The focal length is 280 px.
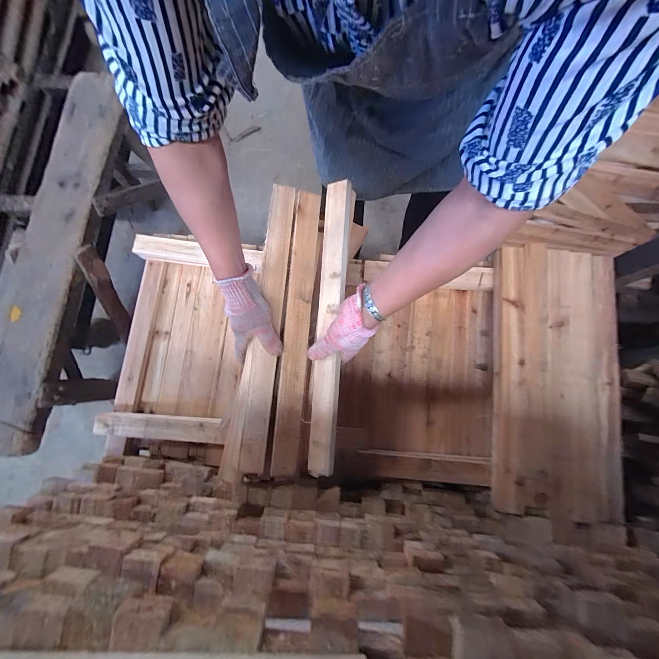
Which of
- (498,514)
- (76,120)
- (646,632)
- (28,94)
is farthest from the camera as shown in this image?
(28,94)

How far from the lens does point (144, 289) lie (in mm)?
628

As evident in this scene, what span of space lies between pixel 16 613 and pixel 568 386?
796mm

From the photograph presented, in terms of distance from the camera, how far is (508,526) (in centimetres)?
48.6

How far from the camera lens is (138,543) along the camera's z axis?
0.323 m

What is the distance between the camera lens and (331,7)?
7.08 inches

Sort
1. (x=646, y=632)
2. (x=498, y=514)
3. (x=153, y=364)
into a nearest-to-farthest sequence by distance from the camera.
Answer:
(x=646, y=632), (x=498, y=514), (x=153, y=364)

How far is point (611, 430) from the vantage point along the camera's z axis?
518 millimetres

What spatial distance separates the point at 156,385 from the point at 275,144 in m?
1.150

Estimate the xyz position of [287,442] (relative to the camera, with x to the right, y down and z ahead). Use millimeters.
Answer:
(-70, 189, 464)

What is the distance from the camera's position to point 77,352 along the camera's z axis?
0.891 metres

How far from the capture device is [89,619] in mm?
234

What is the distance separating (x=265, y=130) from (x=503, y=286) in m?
1.212

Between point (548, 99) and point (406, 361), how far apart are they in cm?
50.4

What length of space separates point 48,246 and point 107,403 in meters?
0.688

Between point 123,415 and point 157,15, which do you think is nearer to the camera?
point 157,15

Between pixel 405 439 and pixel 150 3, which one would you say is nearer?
pixel 150 3

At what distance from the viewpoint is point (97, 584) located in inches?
9.99

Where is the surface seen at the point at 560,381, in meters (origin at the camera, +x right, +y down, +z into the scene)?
(0.445, 0.101, 0.535)

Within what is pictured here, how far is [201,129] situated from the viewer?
12.23 inches

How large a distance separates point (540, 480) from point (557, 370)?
0.682 ft

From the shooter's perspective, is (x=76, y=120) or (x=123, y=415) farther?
(x=76, y=120)

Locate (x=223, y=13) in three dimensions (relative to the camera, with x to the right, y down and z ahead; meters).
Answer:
(-0.061, -0.183, 0.161)
